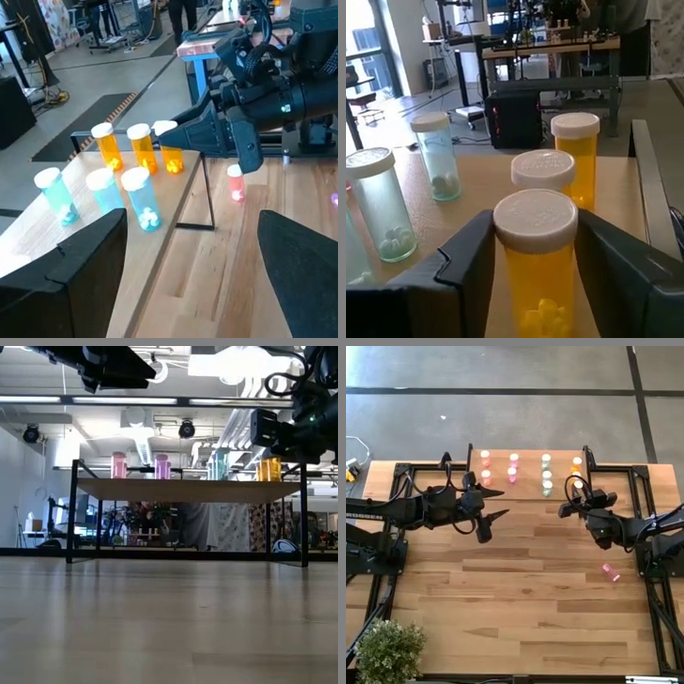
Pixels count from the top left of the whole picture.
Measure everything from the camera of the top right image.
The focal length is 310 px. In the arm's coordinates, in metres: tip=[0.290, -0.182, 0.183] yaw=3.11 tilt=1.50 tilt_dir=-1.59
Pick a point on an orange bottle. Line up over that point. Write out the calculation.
Orange bottle: pixel (534, 259)
Spot straight below the gripper: (539, 221)
Offset right in the image ≈ -0.002 m
Offset up in the image ≈ -0.021 m
Image right, in the arm's axes = (cos(yaw), sin(yaw)) = (cos(3.11), sin(3.11)) = (-1.000, 0.032)
Image up, in the arm's axes = (-sin(yaw), cos(yaw)) = (-0.032, -1.000)
Move = offset right × image right + offset up × image up = -0.002 × (-1.000, 0.032) + (-0.021) × (-0.032, -1.000) = (0.003, 0.021) m
Target = tip + move = (0.290, -0.182) + (0.003, 0.021) = (0.293, -0.161) m
Distance to move = √(0.003² + 0.021²) = 0.021 m
Lined up before the move (within 0.02 m)? 0.021 ≥ 0.02, so no
